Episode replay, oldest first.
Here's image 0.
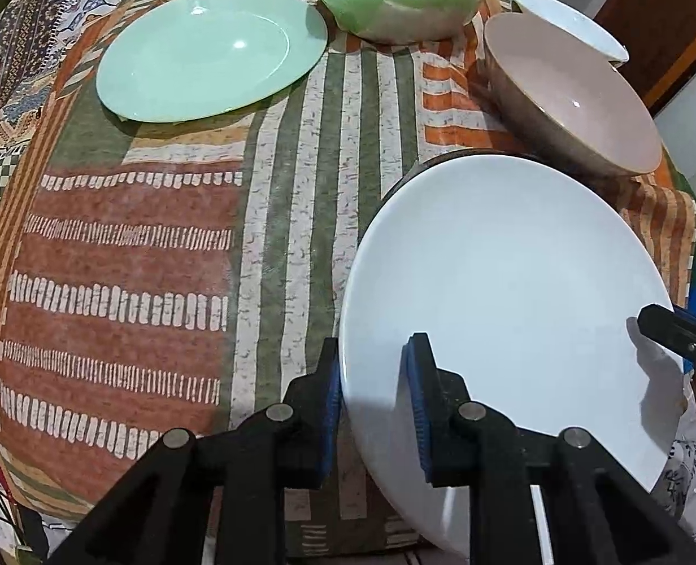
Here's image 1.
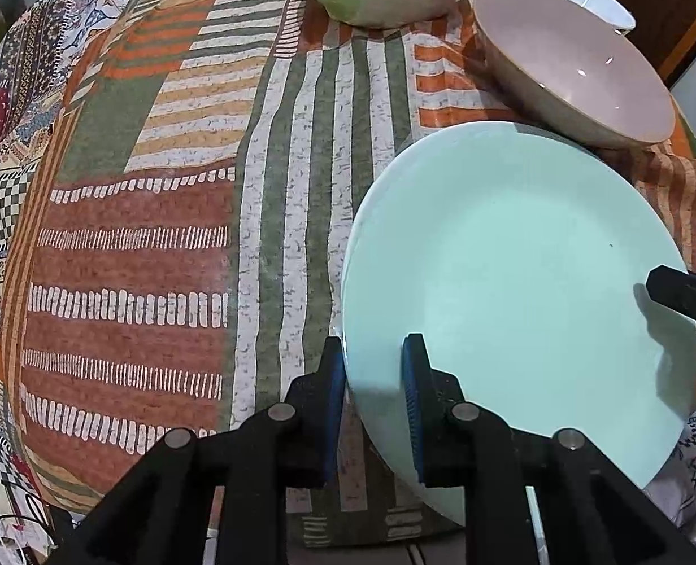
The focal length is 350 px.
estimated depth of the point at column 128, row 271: 16.2 cm
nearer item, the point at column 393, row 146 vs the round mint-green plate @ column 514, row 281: The round mint-green plate @ column 514, row 281
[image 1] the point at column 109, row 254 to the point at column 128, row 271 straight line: 1.9 cm
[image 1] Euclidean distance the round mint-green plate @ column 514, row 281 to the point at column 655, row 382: 9.6 cm
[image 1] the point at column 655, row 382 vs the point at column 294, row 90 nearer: The point at column 655, row 382
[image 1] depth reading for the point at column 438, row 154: 13.7 cm
